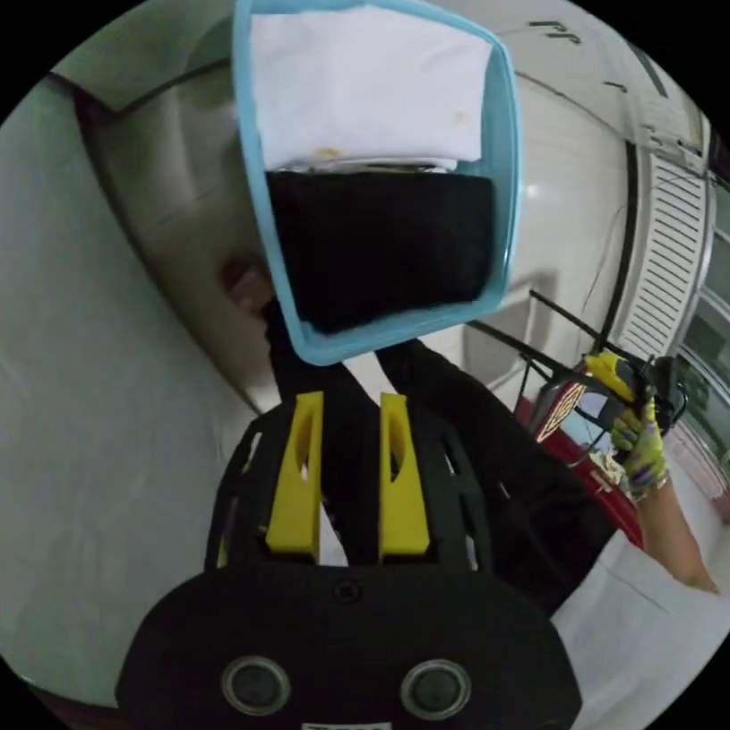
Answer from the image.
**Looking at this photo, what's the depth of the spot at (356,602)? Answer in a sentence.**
The depth is 3.9cm.

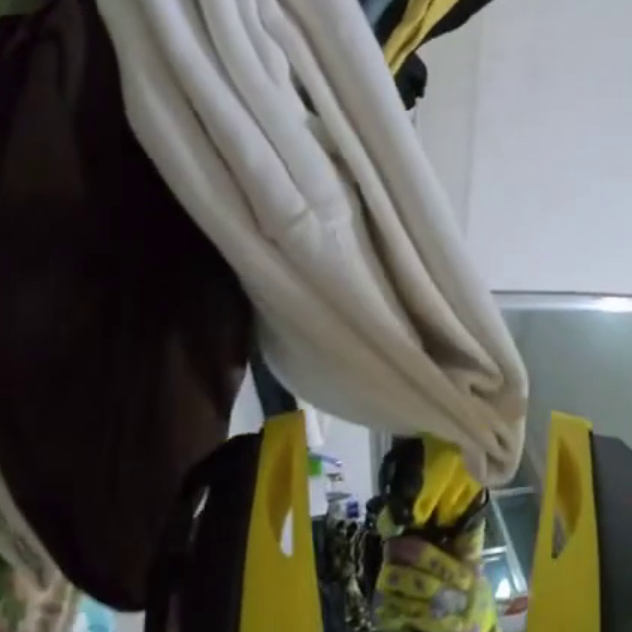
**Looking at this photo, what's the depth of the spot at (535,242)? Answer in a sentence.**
The depth is 115.6cm.

